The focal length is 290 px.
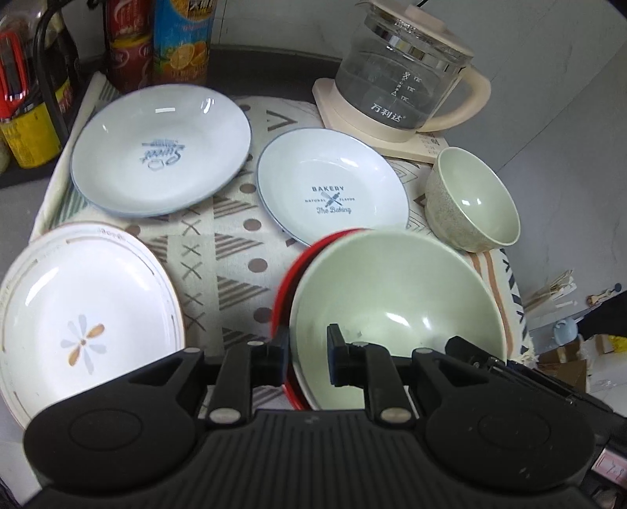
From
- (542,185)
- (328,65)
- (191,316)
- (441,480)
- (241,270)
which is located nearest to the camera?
(441,480)

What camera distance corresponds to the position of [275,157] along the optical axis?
28.9 cm

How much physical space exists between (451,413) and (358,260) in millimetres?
136

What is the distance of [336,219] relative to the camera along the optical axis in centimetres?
30.6

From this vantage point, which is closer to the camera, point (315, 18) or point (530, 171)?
point (315, 18)

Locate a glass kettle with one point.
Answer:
(403,74)

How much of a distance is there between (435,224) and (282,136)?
206 millimetres

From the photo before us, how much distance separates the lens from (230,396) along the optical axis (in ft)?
0.221

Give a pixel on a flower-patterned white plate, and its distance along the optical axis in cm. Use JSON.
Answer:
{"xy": [82, 314], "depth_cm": 18.6}

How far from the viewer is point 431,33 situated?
212mm

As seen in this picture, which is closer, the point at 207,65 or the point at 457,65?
the point at 457,65

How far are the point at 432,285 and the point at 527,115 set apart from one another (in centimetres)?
78.3

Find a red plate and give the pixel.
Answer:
[286, 282]

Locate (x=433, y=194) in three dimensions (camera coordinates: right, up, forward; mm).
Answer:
(142, 77, 307)

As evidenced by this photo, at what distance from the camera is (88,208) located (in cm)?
22.7

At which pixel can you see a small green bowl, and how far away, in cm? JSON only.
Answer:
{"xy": [474, 204], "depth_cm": 36.4}

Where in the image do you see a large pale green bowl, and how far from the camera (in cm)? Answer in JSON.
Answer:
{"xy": [396, 298], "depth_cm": 21.0}

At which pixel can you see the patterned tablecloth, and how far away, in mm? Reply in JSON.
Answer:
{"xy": [232, 251], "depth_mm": 257}

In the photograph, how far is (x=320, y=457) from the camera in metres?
0.047

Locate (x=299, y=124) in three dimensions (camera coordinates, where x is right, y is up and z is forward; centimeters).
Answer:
(-1.3, 17.9, 35.1)

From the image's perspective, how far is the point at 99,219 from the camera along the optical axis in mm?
226

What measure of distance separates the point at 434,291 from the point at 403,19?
0.272m

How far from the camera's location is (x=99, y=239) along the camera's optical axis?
0.199m
